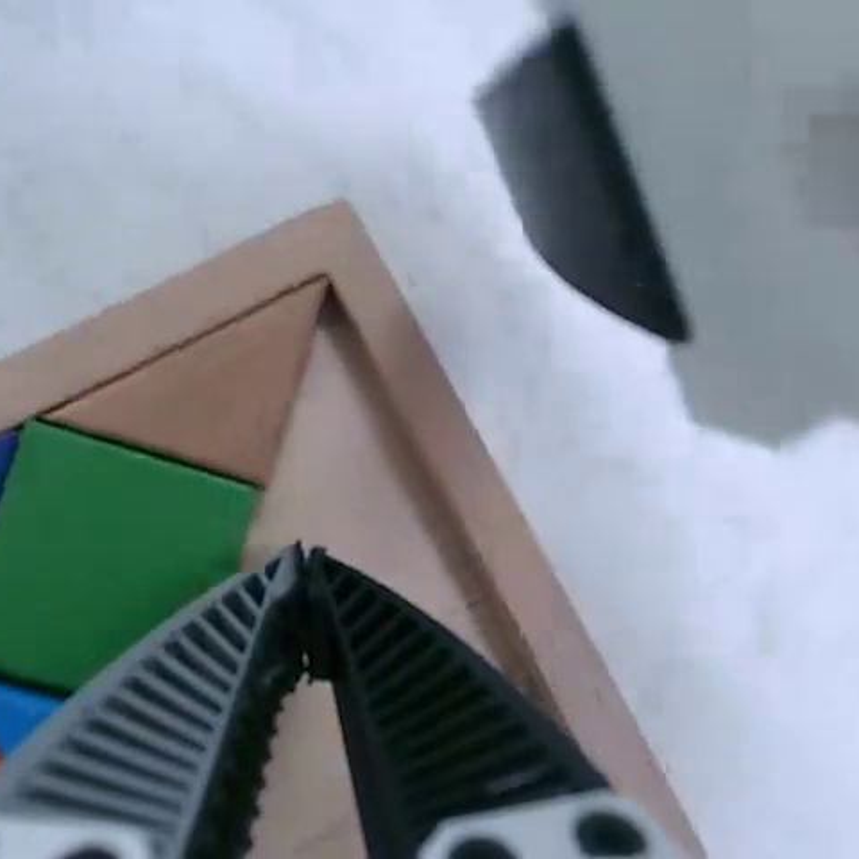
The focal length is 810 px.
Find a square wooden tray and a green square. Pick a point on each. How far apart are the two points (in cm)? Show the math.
Square wooden tray: pixel (439, 385), depth ≈ 13.5 cm
Green square: pixel (93, 546), depth ≈ 12.2 cm
Offset in the image plane ≈ 5.9 cm
Depth offset = 13.5 − 12.2 = 1.3 cm
Distance = √(offset in the image plane² + depth offset²) = √(5.9² + 1.3²) = 6.0 cm
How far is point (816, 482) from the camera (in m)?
0.147
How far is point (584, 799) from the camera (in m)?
0.078
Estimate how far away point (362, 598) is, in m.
0.112
